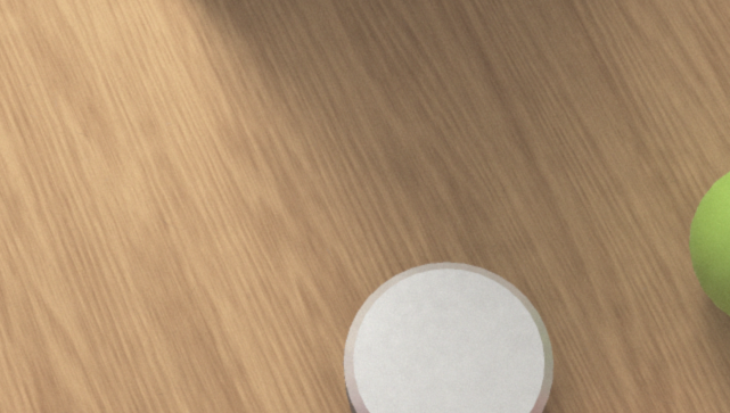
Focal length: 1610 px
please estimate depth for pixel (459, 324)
About 654 millimetres

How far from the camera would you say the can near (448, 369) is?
About 648 millimetres

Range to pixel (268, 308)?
About 694 millimetres

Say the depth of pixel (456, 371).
About 648 millimetres

